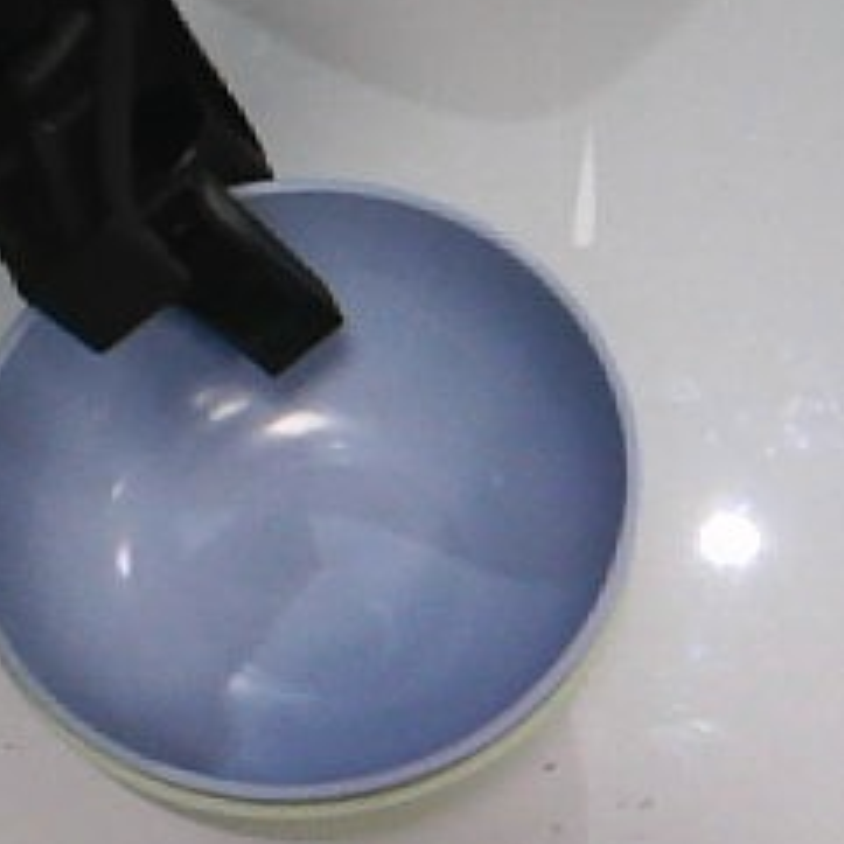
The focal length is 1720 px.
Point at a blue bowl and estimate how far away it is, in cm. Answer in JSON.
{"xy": [295, 593], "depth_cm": 38.8}
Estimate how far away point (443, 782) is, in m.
0.323
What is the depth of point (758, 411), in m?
0.439
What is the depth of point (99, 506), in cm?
37.2
